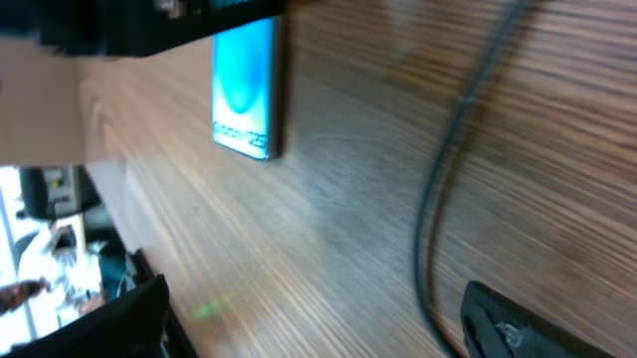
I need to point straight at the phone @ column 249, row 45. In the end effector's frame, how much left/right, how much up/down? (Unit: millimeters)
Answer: 39 mm to the left / 64 mm up
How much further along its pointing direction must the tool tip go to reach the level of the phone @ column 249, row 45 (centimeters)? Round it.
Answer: Approx. 13 cm
